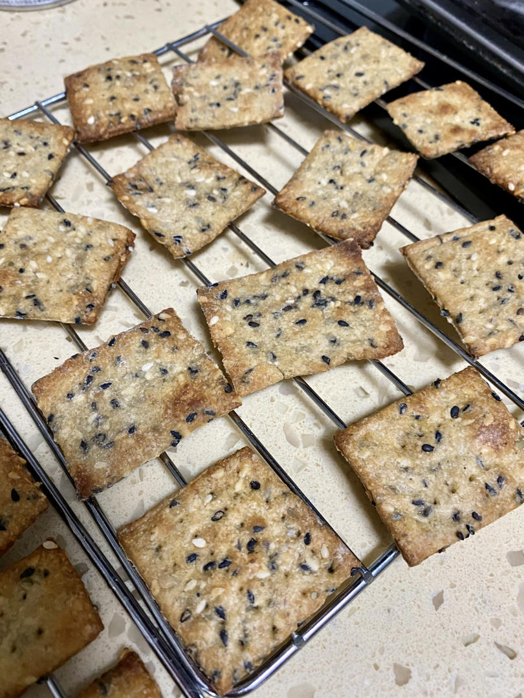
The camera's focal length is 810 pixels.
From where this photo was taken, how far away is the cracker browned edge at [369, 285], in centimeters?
About 23.4 cm from the camera.
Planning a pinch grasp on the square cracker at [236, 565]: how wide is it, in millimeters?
50 mm wide.
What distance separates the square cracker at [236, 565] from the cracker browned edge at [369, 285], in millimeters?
Close to 89 mm.
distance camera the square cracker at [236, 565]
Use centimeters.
Depth: 19.6 cm.
